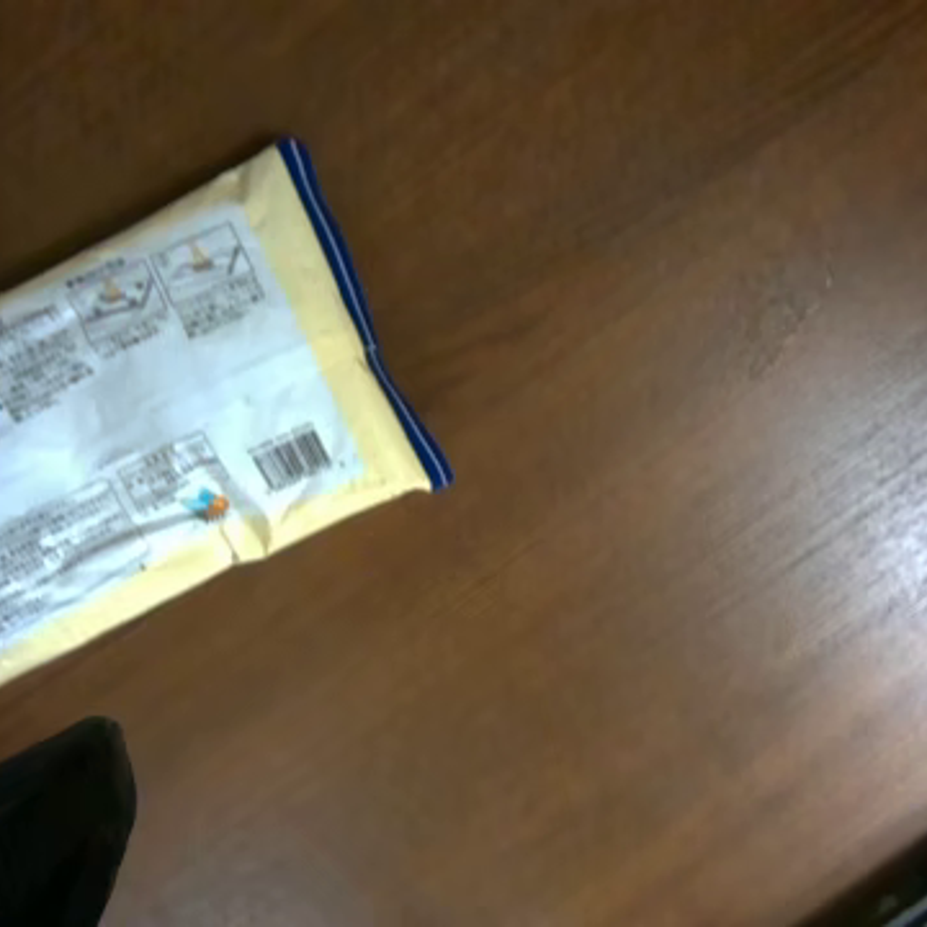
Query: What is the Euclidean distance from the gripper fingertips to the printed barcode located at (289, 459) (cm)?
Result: 23.1 centimeters
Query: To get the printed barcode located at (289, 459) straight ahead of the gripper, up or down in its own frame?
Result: down
